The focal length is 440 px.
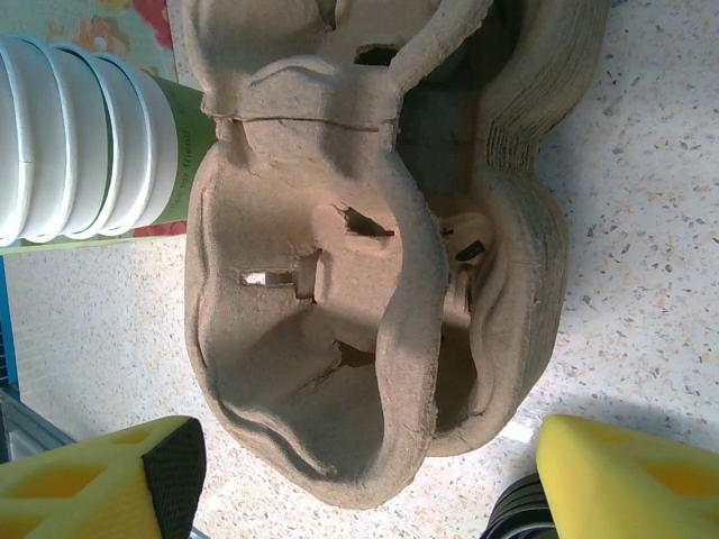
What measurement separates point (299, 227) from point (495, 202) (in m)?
0.08

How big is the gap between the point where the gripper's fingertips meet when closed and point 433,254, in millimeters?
41

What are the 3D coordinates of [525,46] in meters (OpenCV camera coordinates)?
(0.043, -0.059, 0.114)

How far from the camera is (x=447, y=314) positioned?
182mm

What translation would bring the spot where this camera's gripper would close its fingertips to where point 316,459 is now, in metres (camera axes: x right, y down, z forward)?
(-0.015, 0.020, 0.036)

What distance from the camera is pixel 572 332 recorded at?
8.31 inches

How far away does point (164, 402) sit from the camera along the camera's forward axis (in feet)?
1.39

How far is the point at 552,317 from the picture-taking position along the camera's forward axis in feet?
0.52

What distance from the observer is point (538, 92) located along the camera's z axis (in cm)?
12.5

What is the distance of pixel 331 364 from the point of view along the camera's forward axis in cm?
16.0

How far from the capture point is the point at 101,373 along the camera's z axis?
0.49 m

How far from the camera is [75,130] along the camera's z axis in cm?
16.8

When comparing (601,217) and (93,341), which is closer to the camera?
(601,217)

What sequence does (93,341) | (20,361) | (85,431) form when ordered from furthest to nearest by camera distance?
(20,361) > (85,431) > (93,341)

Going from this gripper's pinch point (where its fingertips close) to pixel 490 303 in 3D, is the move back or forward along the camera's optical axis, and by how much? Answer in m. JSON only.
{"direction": "forward", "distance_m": 0.037}

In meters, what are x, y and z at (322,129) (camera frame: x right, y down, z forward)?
(-0.009, -0.036, 0.109)

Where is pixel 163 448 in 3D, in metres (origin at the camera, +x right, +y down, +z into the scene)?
(-0.035, 0.031, 0.077)

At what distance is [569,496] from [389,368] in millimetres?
45

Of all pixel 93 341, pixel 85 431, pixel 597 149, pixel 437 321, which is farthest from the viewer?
pixel 85 431

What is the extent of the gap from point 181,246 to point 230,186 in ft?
0.81

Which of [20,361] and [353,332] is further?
[20,361]

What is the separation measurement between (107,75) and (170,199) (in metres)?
0.06

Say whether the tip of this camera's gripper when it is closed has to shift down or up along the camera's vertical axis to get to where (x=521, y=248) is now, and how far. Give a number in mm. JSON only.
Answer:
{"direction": "up", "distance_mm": 42}

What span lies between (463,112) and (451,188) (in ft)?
0.07

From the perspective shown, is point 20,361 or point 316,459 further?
point 20,361

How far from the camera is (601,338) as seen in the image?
0.20 m

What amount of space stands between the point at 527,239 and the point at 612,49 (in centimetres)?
12.4
